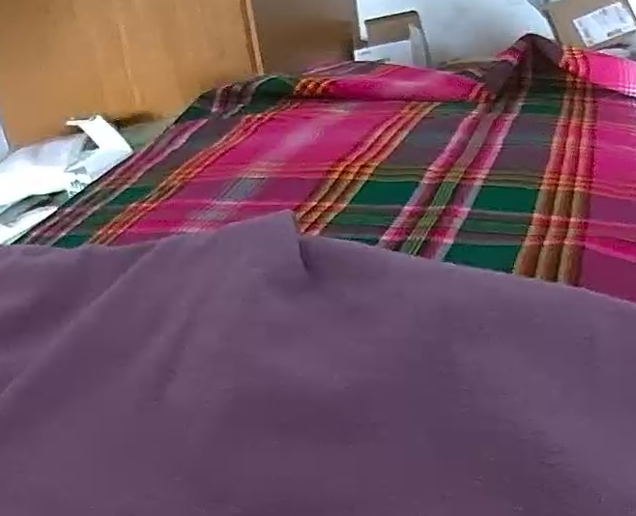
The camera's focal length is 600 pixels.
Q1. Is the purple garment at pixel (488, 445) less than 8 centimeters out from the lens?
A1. No

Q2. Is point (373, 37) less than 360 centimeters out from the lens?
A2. Yes

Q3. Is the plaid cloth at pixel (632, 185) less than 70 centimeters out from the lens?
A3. Yes

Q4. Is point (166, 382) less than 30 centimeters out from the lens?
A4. Yes

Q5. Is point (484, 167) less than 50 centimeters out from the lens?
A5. Yes

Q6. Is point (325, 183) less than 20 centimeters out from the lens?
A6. No

